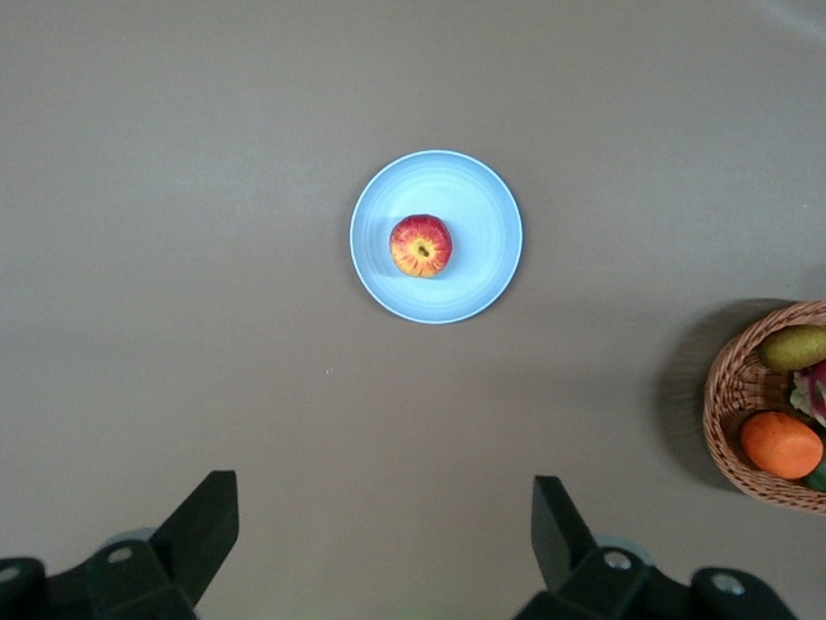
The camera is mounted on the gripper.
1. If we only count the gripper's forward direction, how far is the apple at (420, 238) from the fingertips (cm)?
38.4 cm
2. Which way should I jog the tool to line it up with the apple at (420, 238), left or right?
Right
